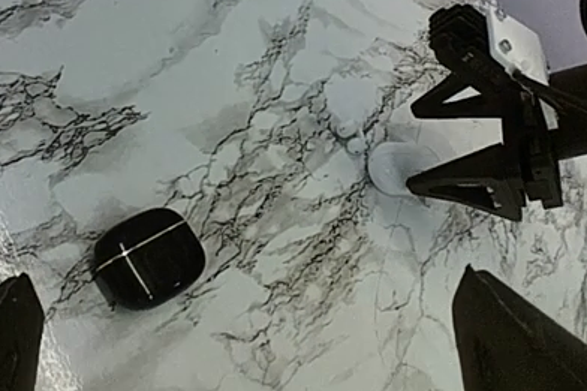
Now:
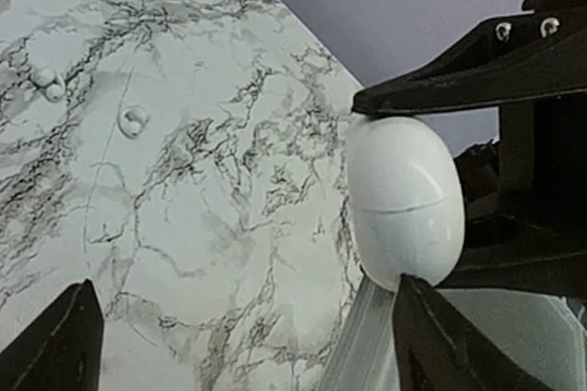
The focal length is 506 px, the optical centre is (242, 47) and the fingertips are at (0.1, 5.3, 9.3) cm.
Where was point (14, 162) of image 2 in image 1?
[315, 220]
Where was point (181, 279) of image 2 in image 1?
[452, 351]
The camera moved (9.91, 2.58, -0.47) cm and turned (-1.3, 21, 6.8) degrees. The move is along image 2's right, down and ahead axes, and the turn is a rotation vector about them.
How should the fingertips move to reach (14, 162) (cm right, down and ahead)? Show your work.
Same point in image 1: (315, 220)
Lens distortion: too large to triangulate
Depth: about 31.0 cm
Right of the camera: about -15.3 cm
Down from the camera: about 7.7 cm
From the fingertips = (right, down, depth) - fingertips = (-15.3, 7.7, 31.0) - (0.1, 5.3, 9.3) = (-15.4, 2.4, 21.7) cm
Between the fingers? no
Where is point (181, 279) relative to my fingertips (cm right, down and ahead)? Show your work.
Same point in image 1: (452, 351)
Lens distortion: too large to triangulate
Depth: about 33.1 cm
Right of the camera: about -4.3 cm
Down from the camera: about 16.4 cm
From the fingertips = (right, down, depth) - fingertips = (-4.3, 16.4, 33.1) - (0.1, 5.3, 9.3) = (-4.4, 11.1, 23.8) cm
Between the fingers? no
